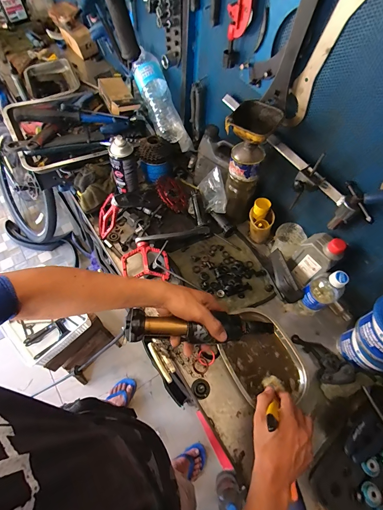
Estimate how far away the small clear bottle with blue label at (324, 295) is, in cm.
60.6
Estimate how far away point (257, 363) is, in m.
0.584
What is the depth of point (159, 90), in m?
0.801
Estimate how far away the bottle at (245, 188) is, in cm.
67.8
